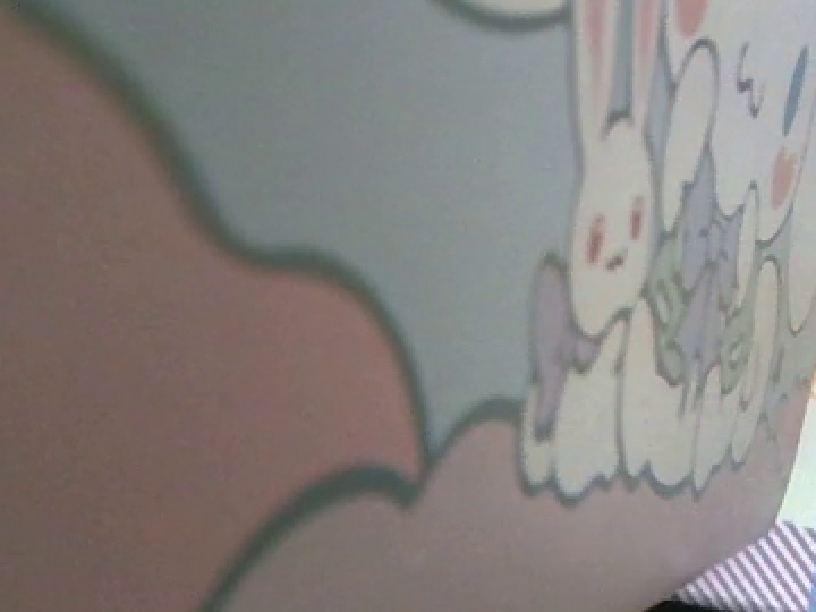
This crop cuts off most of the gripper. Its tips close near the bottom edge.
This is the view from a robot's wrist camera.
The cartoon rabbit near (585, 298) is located 0.046 metres from the end effector's fingertips.
